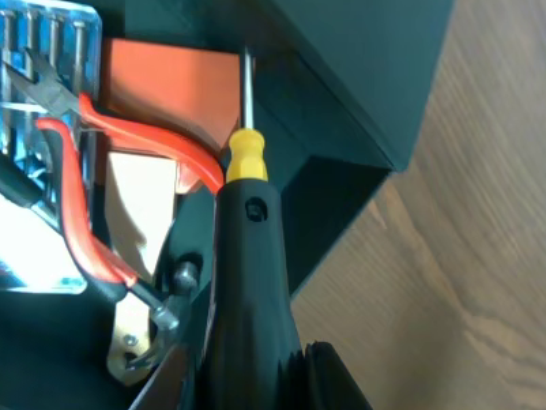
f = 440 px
[request] Which is farther away in this picture, point (326, 217) or point (479, 90)?
[reply] It would be point (479, 90).
[request] distance camera point (249, 365)
[reply] Somewhere near 0.085 metres.
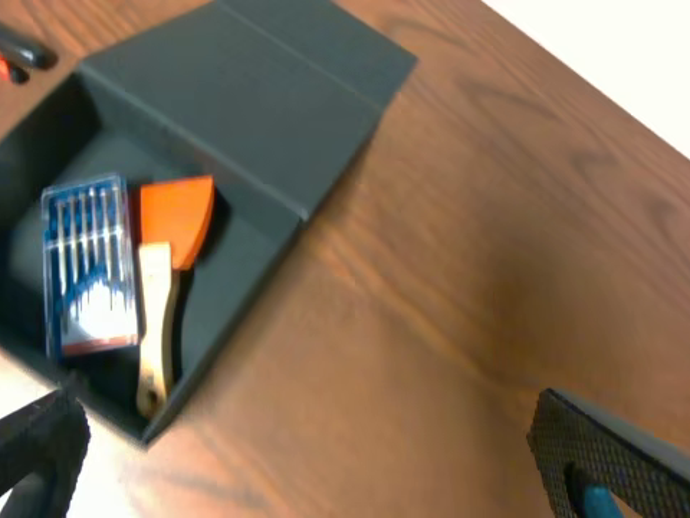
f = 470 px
[request] Which is farther away in this picture, point (657, 264) or point (355, 484)?
[reply] It would be point (657, 264).
[request] distance camera point (637, 272)
[reply] Somewhere near 0.483 metres.
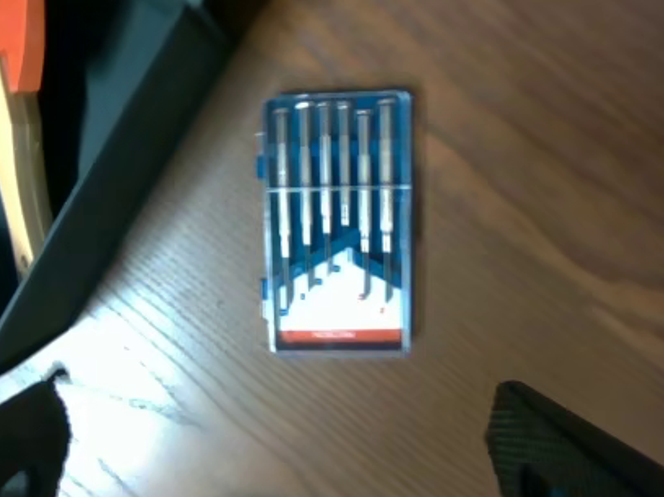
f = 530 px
[request] Which is farther away in this picture, point (645, 478) or point (602, 105)?
[reply] It would be point (602, 105).
[request] distance camera point (619, 427)
[reply] Somewhere near 0.296 metres.
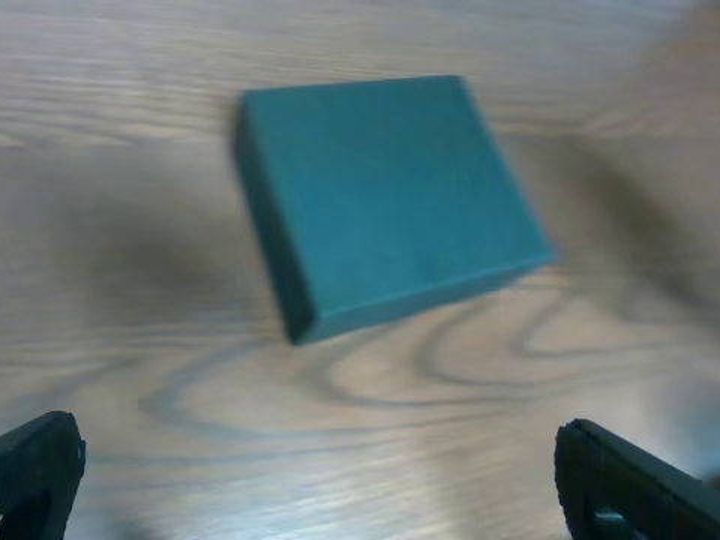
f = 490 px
[request] Which is farther away in this picture, point (692, 254) or point (126, 147)?
[reply] It would be point (692, 254).
[request] distance camera point (407, 219)
[reply] Somewhere near 0.354 metres.
